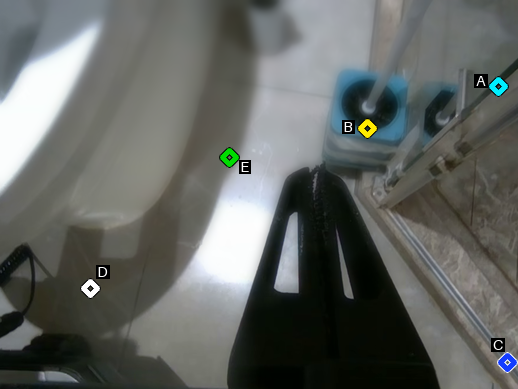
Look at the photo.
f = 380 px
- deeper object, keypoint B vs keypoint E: Keypoint E
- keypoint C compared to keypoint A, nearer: Keypoint A
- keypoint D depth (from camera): 63.1 cm
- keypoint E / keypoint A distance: 44.9 cm
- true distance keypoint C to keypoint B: 39.4 cm
